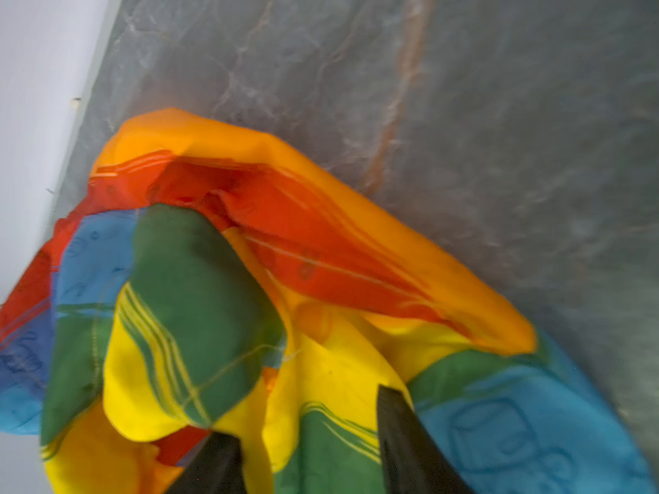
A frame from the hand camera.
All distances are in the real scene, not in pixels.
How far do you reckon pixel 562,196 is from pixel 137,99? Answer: It comes to 206 millimetres.
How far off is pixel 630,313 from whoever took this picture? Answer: It's about 79 millimetres away.
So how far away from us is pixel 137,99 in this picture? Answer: The camera is 157 millimetres from pixel 137,99.
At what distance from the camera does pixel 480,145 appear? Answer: Depth: 83 millimetres.
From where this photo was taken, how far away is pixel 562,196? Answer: Somewhere near 78 millimetres.
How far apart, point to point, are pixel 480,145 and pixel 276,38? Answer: Best guess: 83 millimetres.
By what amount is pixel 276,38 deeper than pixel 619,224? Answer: 29 millimetres more distance.
